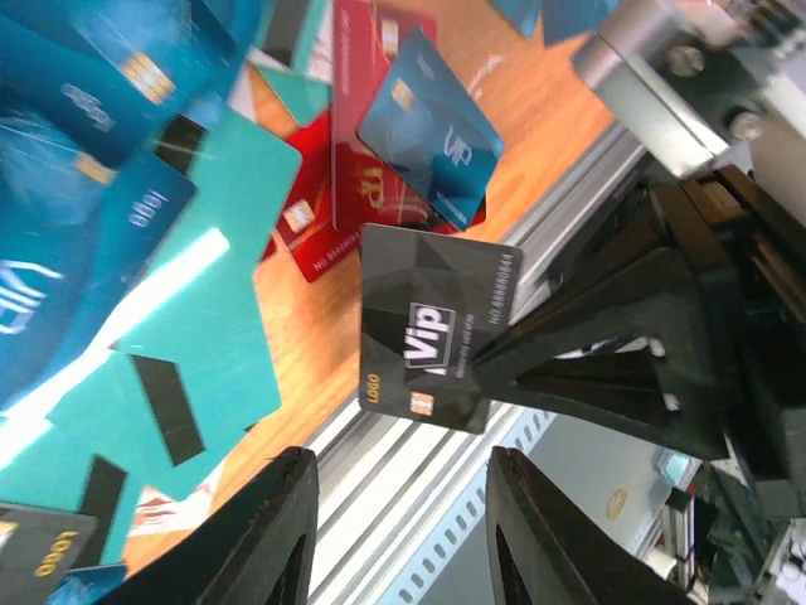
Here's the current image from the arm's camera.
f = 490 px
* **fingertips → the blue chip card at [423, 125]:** 16.5 cm
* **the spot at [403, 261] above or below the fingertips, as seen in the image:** above
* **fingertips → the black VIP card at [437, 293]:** 8.7 cm
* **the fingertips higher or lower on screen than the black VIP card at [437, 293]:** lower
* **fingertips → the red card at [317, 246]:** 12.1 cm
